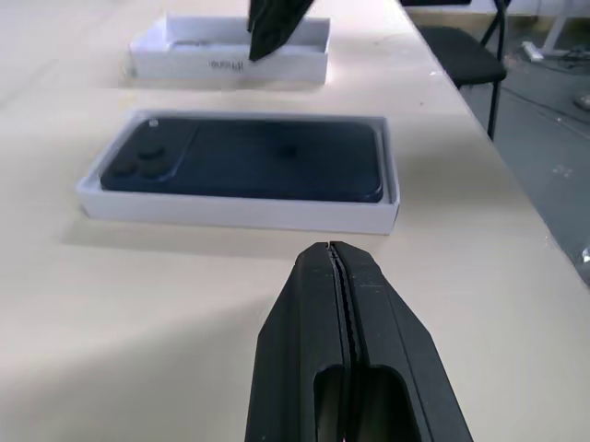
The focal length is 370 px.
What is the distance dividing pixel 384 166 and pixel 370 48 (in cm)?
22.6

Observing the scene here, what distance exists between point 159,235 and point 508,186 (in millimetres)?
208

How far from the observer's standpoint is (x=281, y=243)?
7.33 inches

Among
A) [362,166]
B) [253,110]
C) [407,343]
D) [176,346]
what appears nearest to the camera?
[407,343]

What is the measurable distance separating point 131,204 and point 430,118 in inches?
8.77

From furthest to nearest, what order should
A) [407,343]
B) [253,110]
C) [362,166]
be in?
[253,110], [362,166], [407,343]

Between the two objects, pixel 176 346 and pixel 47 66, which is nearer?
pixel 176 346

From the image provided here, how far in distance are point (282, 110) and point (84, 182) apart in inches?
5.98

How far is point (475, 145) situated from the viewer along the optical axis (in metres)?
0.25

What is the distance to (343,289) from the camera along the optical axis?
0.239ft

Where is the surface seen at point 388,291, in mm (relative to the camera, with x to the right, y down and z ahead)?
(19, 14, 72)

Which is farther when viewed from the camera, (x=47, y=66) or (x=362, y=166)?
(x=47, y=66)

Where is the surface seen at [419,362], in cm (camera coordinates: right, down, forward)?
(2.1, 2.3, 6.0)

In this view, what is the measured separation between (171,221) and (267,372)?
0.490 ft

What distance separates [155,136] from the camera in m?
0.22

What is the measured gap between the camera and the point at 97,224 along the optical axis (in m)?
0.20

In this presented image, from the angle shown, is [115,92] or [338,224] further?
[115,92]

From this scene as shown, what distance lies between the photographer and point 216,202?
7.20 inches

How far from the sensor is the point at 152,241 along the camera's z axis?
0.19 metres

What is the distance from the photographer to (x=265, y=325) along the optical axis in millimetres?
71

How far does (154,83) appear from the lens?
0.31 metres

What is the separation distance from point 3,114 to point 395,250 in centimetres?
30.6

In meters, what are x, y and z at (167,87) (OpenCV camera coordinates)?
(-0.109, -0.116, 0.309)
